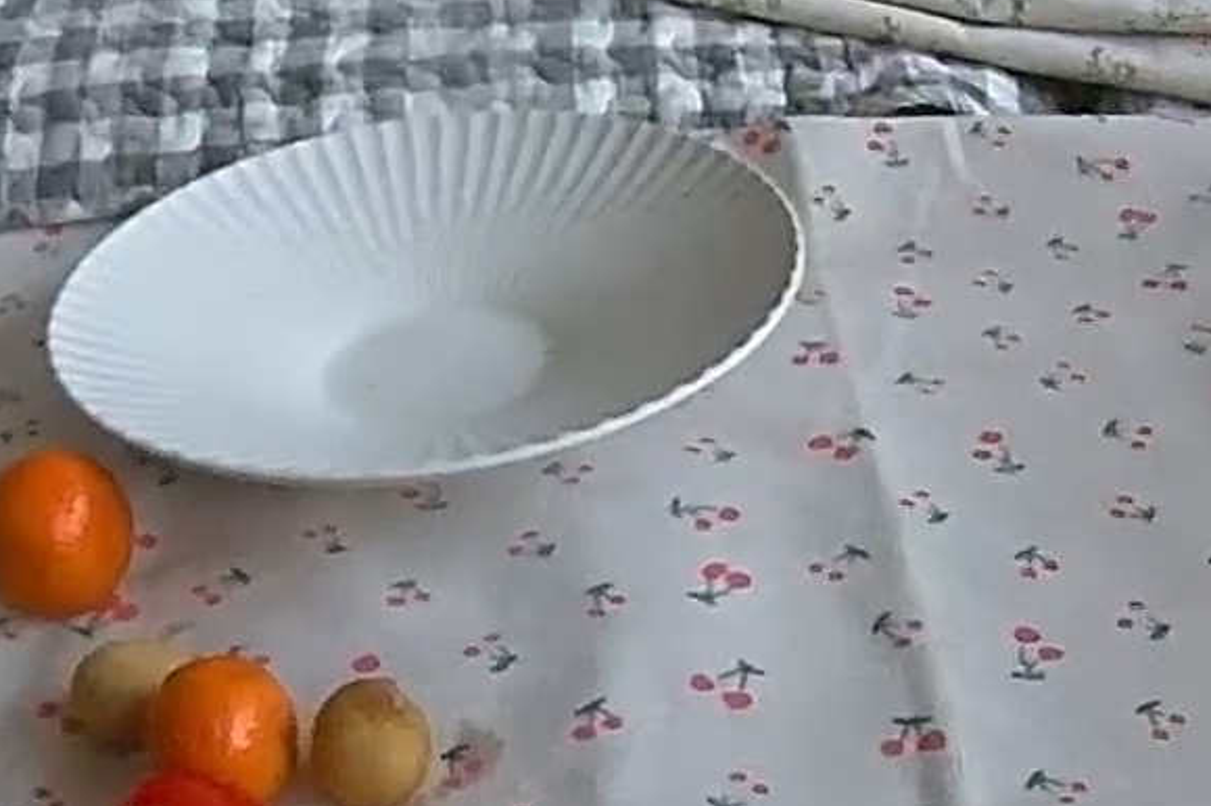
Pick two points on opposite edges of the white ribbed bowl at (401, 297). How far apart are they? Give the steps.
Physical span ≈ 21.1 cm
Opposite edges: (54, 364), (797, 223)
Span in the image = √((797 − 54)² + (364 − 223)²) = 756 px
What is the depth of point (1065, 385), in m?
0.416
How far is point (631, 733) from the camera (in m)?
0.332
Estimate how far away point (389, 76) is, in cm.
56.2
